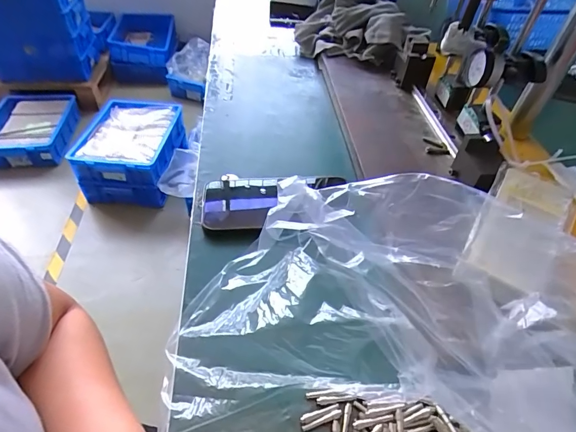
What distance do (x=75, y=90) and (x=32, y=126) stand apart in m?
0.289

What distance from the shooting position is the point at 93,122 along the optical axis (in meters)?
1.564

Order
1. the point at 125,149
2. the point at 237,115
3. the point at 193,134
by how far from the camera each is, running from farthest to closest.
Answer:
the point at 193,134, the point at 125,149, the point at 237,115

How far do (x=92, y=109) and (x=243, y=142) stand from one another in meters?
1.791

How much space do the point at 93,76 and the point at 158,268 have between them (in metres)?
1.606

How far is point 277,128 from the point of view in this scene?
0.533 metres

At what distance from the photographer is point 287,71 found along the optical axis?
0.679 metres

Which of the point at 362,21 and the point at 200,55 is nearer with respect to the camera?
the point at 362,21

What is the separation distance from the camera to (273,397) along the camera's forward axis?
0.281 m

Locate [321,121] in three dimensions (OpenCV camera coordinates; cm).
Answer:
(4.7, -13.3, 54.3)

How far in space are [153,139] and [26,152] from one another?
1.940ft

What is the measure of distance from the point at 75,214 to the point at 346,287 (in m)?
1.455

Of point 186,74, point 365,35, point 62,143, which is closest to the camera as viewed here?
point 365,35

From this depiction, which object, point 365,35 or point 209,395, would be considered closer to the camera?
point 209,395

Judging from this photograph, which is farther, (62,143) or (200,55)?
(200,55)

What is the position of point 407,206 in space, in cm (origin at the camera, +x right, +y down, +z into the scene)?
(8.5, -0.7, 27.4)

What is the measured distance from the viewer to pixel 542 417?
26.7 cm

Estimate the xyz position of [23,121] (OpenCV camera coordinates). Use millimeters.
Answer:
(-1234, -440, 1798)

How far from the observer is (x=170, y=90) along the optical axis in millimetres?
2219

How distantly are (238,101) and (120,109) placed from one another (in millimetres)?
1263

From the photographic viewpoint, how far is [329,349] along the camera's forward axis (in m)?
0.266

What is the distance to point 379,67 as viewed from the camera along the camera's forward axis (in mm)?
616

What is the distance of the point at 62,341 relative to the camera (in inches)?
12.20
